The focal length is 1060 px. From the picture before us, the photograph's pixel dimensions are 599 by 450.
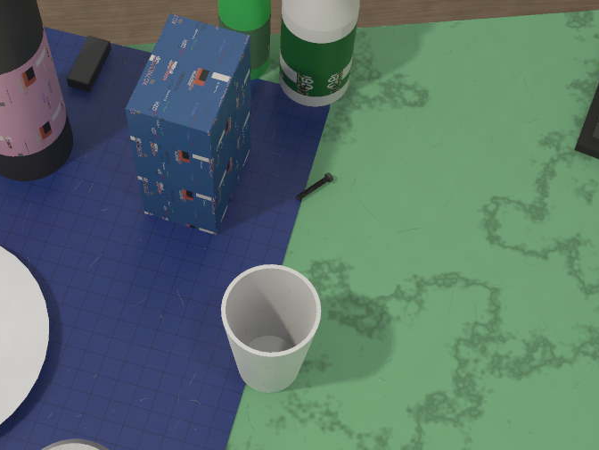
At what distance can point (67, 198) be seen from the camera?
34.88 inches

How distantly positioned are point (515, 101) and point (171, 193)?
33.0cm

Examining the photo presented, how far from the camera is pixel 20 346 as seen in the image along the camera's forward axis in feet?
2.66

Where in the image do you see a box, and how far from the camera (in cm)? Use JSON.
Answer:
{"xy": [192, 122], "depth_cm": 74.1}

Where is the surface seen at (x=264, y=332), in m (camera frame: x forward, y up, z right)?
(0.827, -0.084, -0.028)

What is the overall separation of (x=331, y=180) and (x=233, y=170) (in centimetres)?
8.6

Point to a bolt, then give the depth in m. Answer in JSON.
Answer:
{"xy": [315, 186], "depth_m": 0.895}

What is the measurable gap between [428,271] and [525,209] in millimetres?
105

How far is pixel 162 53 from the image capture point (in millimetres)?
768

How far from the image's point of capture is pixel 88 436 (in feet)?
2.60

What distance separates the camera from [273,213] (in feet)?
2.91

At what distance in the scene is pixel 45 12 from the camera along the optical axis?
177.9 cm

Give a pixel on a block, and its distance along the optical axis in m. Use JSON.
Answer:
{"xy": [88, 63], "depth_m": 0.935}

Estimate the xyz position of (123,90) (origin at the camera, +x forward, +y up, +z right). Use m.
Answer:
(0.939, 0.120, -0.157)

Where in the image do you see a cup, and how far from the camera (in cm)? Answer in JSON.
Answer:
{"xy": [270, 324], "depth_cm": 81.6}

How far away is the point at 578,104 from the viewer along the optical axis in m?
0.95

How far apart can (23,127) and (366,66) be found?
12.53 inches

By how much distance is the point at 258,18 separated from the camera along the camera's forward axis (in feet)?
2.88
